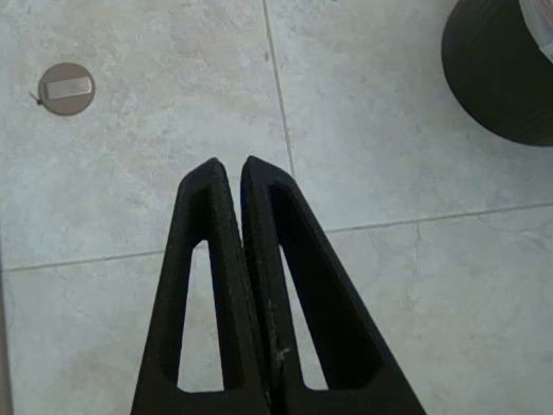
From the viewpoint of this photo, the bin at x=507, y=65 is 64.1 centimetres away.
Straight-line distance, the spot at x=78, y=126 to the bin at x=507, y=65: 40.5 centimetres.
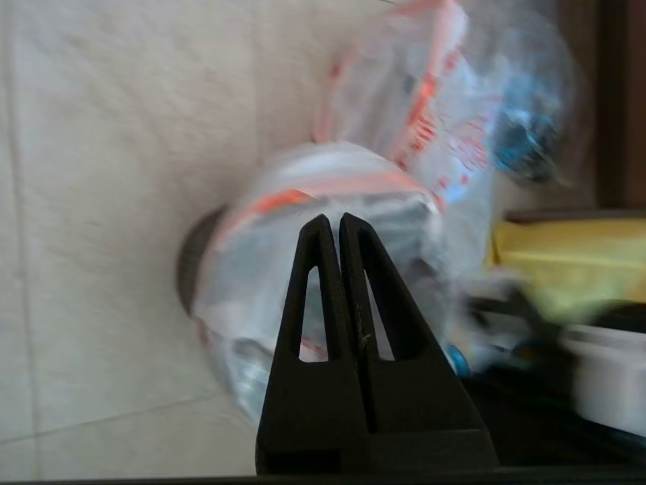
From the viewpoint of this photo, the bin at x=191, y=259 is 58.9 centimetres away.
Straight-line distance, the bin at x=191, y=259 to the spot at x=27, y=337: 21.3 centimetres.
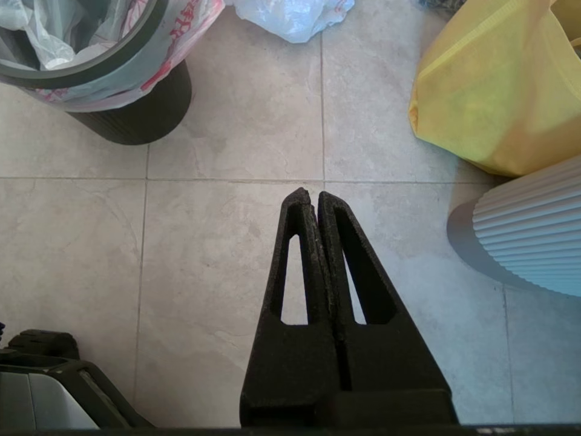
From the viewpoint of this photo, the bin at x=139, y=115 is 56.1 centimetres away.
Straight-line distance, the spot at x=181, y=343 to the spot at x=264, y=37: 54.6 centimetres.
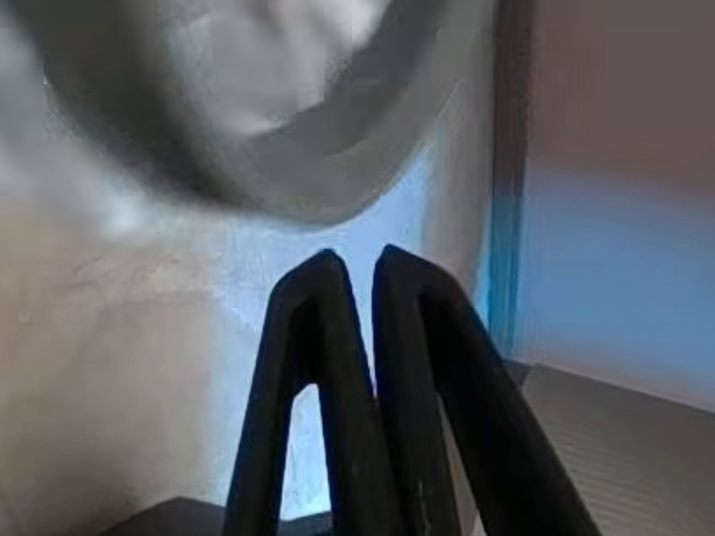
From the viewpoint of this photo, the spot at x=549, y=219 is 142.6 centimetres away.
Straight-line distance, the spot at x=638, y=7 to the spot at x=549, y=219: 30.5 centimetres.
